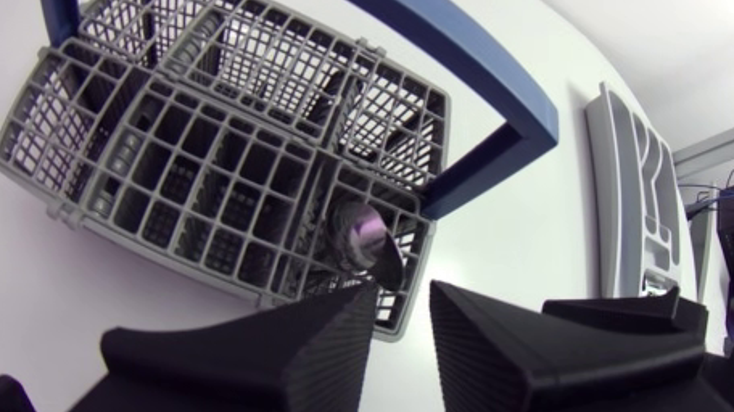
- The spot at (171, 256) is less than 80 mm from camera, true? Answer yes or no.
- no
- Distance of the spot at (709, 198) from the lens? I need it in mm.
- 923 mm
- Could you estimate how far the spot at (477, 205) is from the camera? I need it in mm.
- 357 mm
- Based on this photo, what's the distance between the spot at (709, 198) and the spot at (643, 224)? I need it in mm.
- 1000 mm
